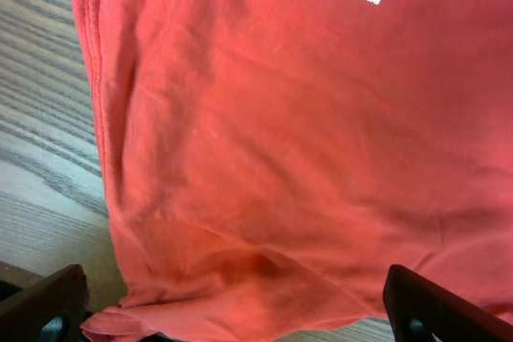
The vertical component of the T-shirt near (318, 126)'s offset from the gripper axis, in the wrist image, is 0.014 metres up.
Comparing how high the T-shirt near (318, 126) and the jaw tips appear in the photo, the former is higher.
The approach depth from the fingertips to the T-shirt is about 0.109 metres.
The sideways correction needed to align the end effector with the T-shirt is 0.050 metres to the right.
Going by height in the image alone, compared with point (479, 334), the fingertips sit higher.
